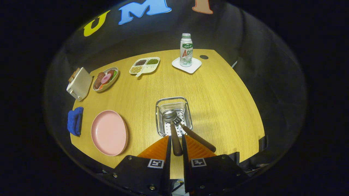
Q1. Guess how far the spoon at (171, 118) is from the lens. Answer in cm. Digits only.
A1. 25.3

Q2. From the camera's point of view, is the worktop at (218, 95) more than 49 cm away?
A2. No.

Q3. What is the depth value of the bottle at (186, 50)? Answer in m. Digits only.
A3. 0.317

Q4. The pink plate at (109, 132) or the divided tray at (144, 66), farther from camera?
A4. divided tray

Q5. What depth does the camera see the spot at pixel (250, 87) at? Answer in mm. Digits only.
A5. 497

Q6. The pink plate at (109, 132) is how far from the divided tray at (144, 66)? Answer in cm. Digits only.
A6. 39.6

